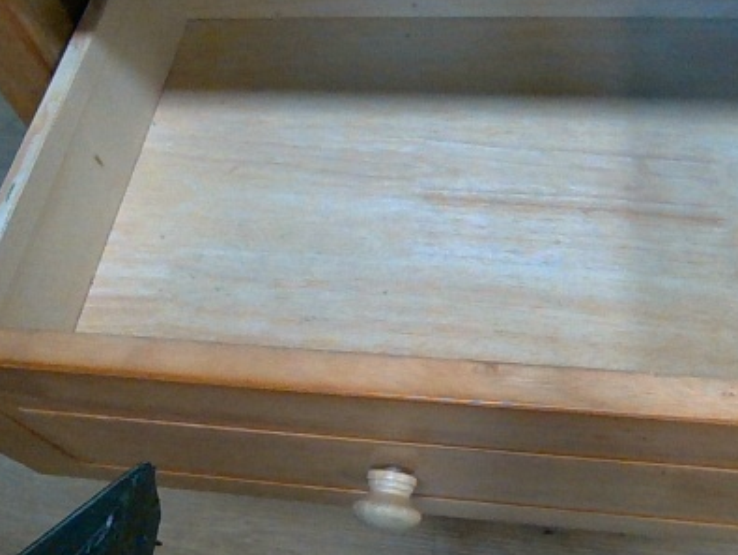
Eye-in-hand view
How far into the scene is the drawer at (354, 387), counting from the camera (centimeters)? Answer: I'd say 21.0 centimeters.
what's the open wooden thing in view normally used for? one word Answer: Storage
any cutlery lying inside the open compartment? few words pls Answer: No, it's empty
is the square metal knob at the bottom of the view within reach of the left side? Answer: The knob is round and pale, not square metal
